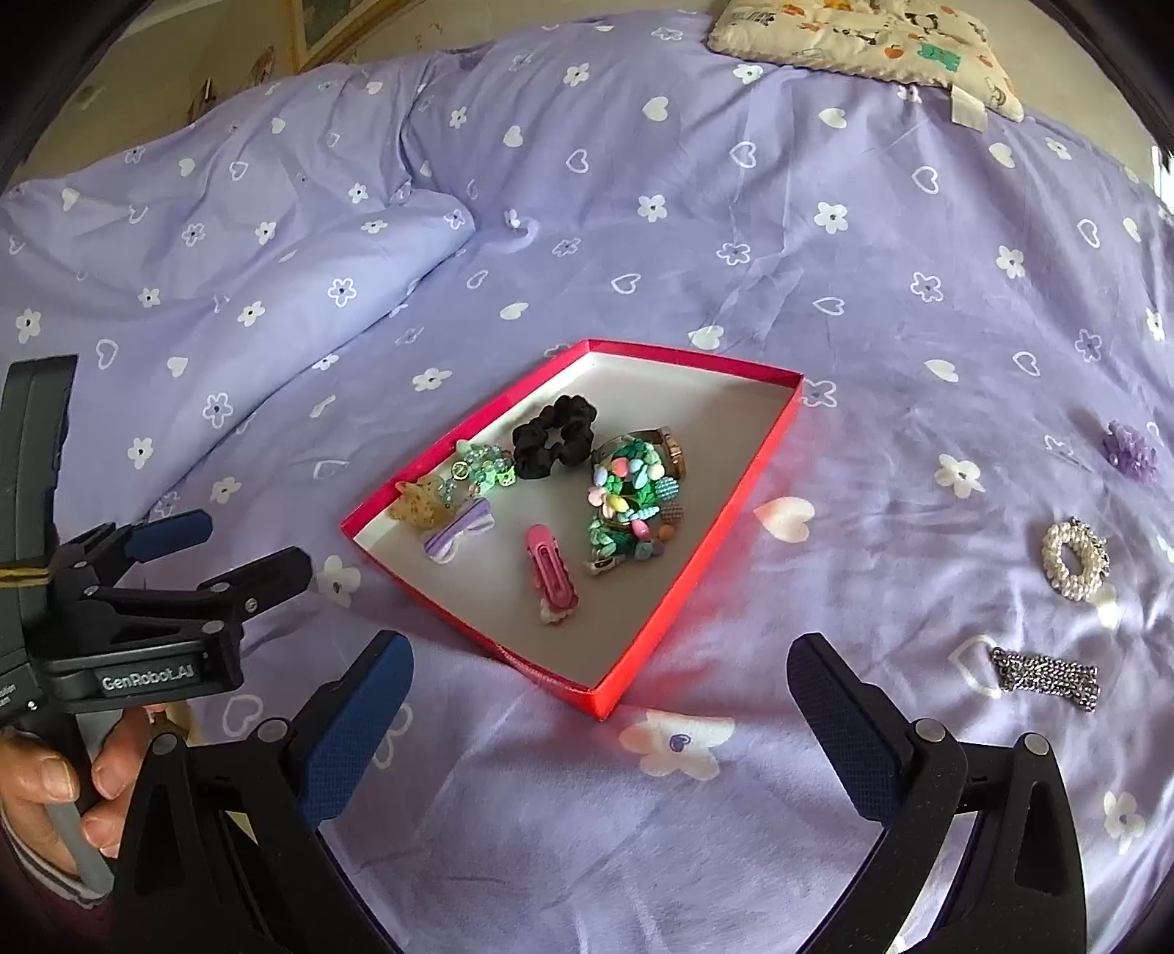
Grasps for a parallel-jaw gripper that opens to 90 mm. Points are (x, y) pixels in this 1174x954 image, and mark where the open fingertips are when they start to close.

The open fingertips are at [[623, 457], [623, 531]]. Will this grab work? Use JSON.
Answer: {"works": false, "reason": "too_narrow"}

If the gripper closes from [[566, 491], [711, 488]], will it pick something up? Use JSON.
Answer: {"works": true}

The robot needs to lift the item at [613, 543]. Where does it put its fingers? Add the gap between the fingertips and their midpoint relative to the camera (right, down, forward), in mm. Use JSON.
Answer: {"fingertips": [[583, 492], [693, 489]], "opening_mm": 66, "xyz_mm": [25, -8, 269]}

